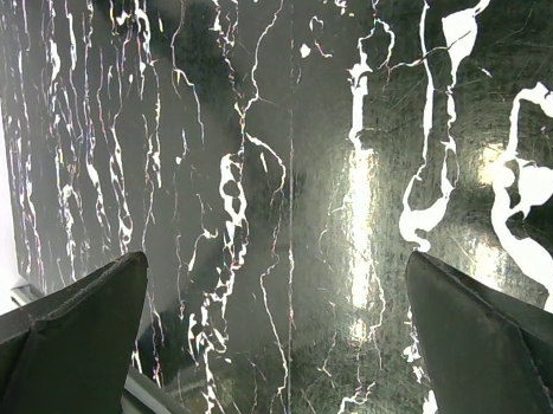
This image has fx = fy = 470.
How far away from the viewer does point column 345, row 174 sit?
About 8.6 in.
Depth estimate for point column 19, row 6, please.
I'd estimate 21.5 in.
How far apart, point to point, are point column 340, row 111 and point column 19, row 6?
Roughly 20.0 in.
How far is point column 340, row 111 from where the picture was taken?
Around 8.5 in.
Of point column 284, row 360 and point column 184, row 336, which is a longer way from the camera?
Probably point column 184, row 336.
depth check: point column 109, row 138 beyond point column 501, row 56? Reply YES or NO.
YES
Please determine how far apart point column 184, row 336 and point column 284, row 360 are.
I'd say 4.4 in.
